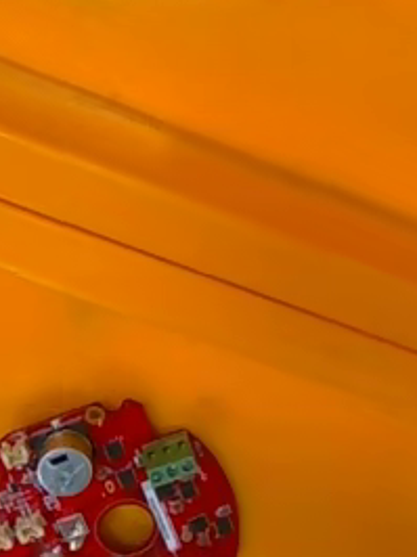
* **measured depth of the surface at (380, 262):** 0.202 metres
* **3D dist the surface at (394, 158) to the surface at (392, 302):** 0.069 metres
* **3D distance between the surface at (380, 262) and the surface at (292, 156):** 0.056 metres
